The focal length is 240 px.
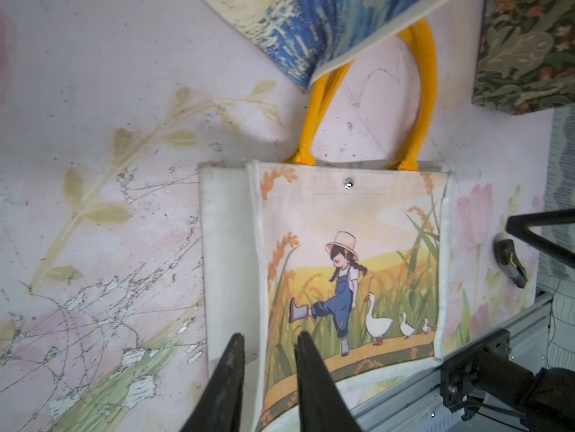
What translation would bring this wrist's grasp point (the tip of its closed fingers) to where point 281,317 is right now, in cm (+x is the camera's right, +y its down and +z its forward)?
(0.0, 4.7, 15.0)

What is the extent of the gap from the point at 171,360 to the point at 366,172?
0.261 meters

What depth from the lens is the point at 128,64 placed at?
0.558ft

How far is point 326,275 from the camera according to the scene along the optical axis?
0.274 m

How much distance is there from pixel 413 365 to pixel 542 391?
0.178m

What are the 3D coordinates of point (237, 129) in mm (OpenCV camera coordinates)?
(-45, -73, 215)

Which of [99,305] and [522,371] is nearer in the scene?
[99,305]

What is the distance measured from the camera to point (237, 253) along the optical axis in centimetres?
22.8

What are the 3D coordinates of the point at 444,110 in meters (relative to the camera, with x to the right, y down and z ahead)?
(0.218, -0.138, 0.351)

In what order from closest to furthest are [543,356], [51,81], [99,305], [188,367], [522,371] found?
[51,81] → [99,305] → [188,367] → [522,371] → [543,356]

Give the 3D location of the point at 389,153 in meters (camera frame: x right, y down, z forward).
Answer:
(0.127, -0.073, 0.312)

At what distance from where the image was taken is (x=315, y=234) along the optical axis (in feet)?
0.848

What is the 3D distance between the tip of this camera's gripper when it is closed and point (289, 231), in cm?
14.5

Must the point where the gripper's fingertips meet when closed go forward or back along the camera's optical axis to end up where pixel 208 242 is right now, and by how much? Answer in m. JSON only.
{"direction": "forward", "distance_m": 0.116}

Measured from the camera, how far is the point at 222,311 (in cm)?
22.7

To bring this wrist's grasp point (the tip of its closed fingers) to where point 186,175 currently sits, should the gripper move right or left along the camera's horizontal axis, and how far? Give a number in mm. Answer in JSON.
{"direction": "left", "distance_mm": 79}

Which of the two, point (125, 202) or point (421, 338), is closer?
point (125, 202)

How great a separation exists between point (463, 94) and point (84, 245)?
19.25 inches

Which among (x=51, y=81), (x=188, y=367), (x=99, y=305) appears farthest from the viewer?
(x=188, y=367)

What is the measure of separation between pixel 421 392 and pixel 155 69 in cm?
52.9

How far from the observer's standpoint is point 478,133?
1.299 ft

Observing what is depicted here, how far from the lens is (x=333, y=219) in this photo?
10.58 inches

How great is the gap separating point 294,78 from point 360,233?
174 mm

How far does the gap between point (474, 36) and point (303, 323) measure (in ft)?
1.462

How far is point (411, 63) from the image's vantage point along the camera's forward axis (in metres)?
0.310

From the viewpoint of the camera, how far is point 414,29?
0.273 metres

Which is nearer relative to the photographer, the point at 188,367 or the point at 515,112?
the point at 188,367
